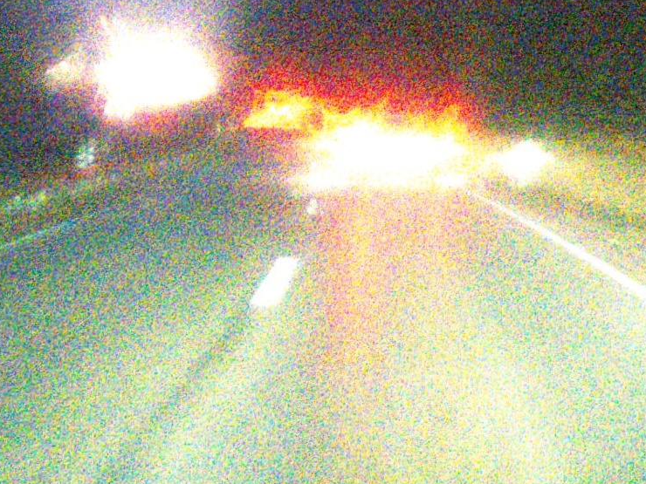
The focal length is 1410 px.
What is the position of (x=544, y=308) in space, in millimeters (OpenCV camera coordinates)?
(1892, 546, 12028)

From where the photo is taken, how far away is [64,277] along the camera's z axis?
14509 mm

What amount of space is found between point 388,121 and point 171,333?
17.5m

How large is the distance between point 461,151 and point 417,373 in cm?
1913

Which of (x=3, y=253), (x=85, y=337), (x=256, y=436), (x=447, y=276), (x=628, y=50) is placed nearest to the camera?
(x=256, y=436)

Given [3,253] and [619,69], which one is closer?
[3,253]

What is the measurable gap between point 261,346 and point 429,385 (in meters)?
1.76

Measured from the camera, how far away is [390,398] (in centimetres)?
824

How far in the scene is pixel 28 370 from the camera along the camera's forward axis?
9.39 m

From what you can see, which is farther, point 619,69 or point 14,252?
point 619,69

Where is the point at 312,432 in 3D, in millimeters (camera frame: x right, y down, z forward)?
(-50, 927, 7332)

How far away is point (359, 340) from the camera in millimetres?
10504

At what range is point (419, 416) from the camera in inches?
302

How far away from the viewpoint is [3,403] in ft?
26.7

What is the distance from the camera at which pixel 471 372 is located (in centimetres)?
877

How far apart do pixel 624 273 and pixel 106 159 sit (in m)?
16.9

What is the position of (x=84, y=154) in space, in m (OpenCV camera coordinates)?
(-4.91, -1.73, 29.63)

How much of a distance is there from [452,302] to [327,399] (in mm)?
4031

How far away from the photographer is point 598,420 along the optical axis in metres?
7.47

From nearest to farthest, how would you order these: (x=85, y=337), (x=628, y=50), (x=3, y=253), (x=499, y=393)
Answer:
(x=499, y=393)
(x=85, y=337)
(x=3, y=253)
(x=628, y=50)

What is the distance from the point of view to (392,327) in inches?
430

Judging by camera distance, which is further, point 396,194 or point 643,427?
point 396,194

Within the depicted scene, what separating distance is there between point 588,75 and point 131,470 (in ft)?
121
